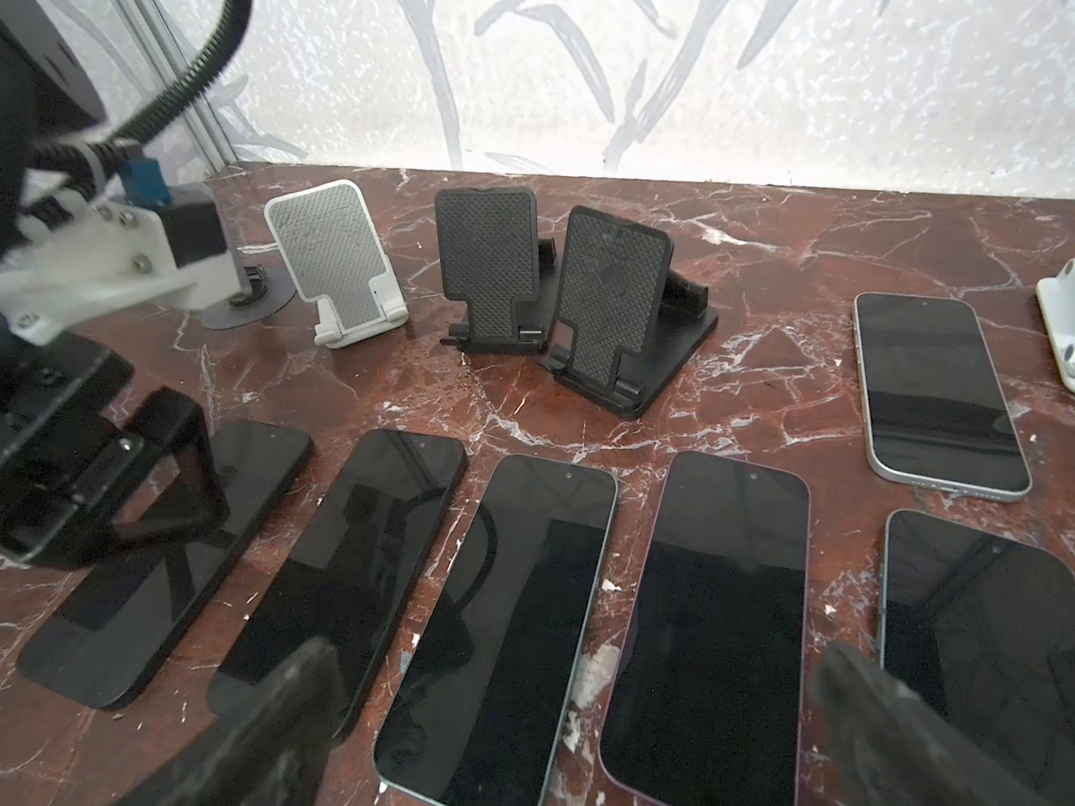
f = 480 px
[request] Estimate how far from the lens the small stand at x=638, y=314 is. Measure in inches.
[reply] 11 inches
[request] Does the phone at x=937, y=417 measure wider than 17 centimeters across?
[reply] nope
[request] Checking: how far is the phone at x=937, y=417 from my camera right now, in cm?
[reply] 27 centimeters
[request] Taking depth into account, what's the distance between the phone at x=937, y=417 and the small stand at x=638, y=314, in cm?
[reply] 18 centimeters
